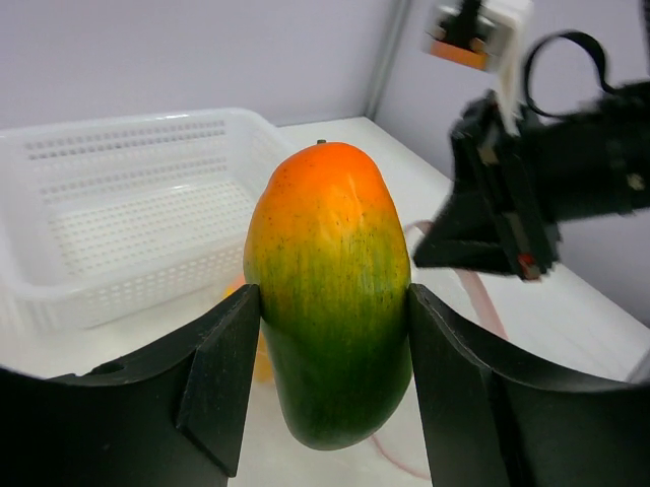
Which is nearer in depth, the glossy mango seen at x=327, y=284 or pixel x=593, y=91? Reply in plain English.

The glossy mango seen at x=327, y=284 is closer.

If I drew a straight line from the glossy mango seen at x=327, y=284 to pixel x=126, y=25, how long would it be? Reply in plain English.

About 60.2 cm, straight-line.

Roughly how much farther back than pixel x=521, y=126 is pixel x=438, y=285? Reply in plain English.

36.4 cm farther.

